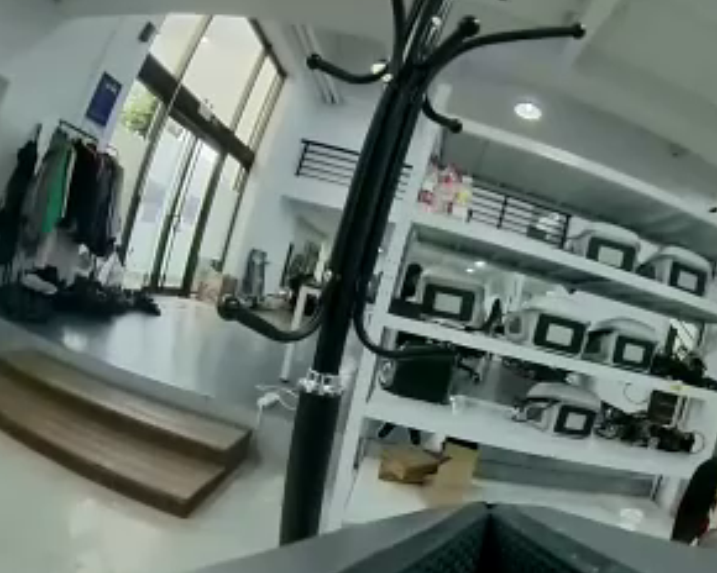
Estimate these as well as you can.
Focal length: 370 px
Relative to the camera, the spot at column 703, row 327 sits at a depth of 161 centimetres.
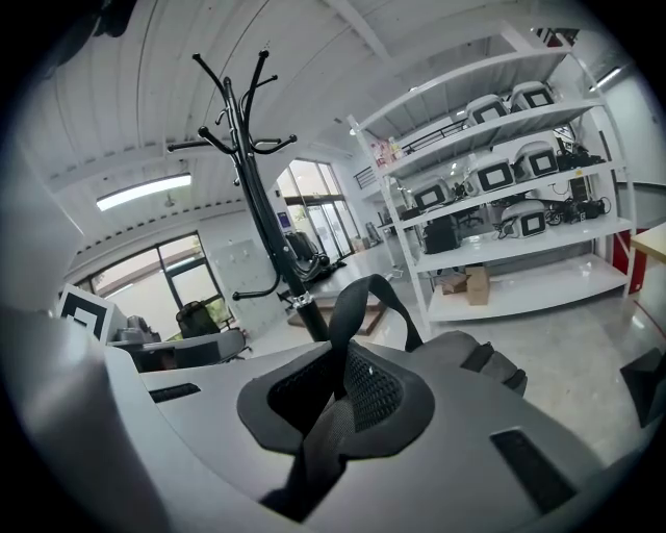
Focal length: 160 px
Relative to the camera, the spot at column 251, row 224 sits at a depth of 337 centimetres.
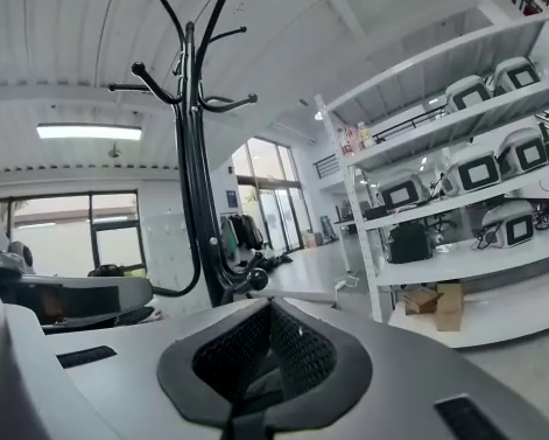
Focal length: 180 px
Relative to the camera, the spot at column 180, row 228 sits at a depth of 285 centimetres.
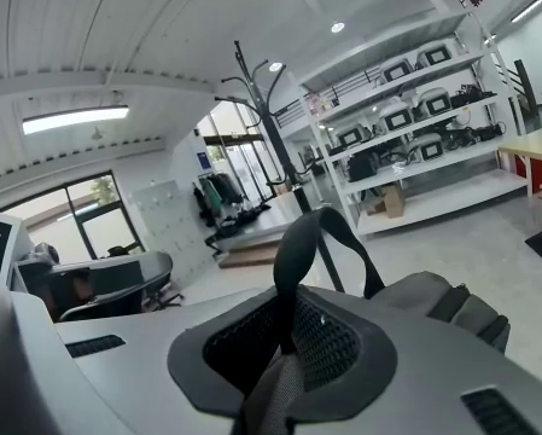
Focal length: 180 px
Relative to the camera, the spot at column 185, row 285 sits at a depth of 302 centimetres.
